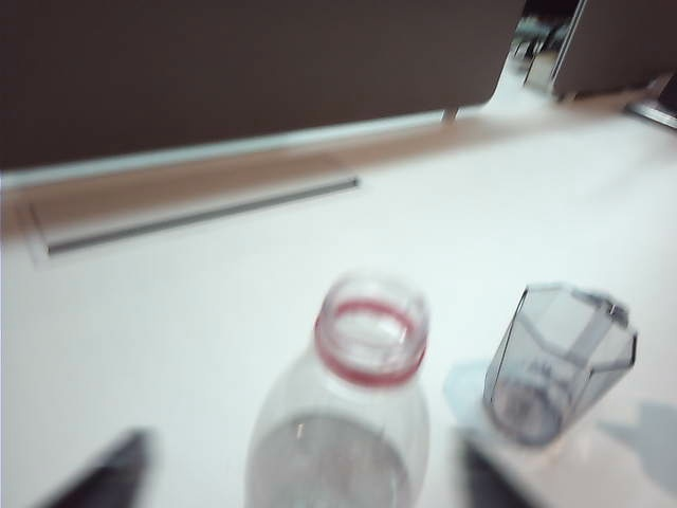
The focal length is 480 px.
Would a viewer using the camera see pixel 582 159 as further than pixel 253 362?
Yes

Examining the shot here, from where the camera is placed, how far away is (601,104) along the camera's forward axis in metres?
1.129

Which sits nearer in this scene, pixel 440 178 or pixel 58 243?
pixel 58 243

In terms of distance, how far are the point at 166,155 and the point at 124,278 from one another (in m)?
0.245

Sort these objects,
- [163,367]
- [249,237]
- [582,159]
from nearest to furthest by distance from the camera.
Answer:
1. [163,367]
2. [249,237]
3. [582,159]

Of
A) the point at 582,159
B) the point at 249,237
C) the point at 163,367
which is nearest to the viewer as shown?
the point at 163,367

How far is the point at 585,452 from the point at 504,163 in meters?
0.512

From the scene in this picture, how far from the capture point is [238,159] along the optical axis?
647 mm

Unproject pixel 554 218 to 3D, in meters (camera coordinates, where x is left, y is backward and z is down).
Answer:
(-0.280, -0.651, -0.050)

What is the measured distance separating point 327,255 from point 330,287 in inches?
2.18

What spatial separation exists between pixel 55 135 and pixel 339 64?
347 mm

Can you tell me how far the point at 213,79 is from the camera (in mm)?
550

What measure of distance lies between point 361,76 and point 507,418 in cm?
49.7

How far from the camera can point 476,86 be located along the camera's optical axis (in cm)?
83.6

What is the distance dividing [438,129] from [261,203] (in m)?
0.414

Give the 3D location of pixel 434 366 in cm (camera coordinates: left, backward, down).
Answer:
(-7.3, -40.7, 9.4)

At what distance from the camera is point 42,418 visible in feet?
1.042

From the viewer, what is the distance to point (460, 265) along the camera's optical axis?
53.3 centimetres

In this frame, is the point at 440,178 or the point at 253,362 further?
the point at 440,178

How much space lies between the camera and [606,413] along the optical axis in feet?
1.299

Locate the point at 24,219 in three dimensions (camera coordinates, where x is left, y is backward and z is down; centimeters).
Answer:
(31.9, -47.7, -3.5)

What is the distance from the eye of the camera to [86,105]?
0.491 m

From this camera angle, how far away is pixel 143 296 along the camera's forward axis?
42.0 cm
